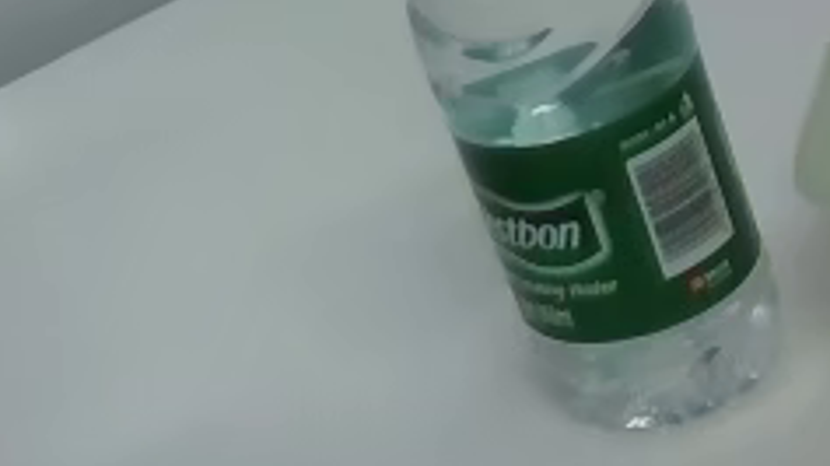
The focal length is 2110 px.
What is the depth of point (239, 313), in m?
0.620
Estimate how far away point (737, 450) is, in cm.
47.8
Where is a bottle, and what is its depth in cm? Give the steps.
Location: (555, 36)
Edges: (436, 91), (683, 2)
Span in the image = sqrt((683 - 436)^2 + (91 - 2)^2) = 263 px
Physical span ≈ 5.7 cm
Depth = focal length * physical span / span in the image = 2110 * 5.7 / 263 = 45.7 cm
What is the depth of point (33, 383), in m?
0.630
